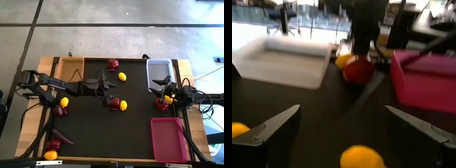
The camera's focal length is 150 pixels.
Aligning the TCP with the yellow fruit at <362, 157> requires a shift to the right.
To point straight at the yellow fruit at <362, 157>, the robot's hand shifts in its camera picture down.
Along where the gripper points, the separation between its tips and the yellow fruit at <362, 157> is 77 millimetres.
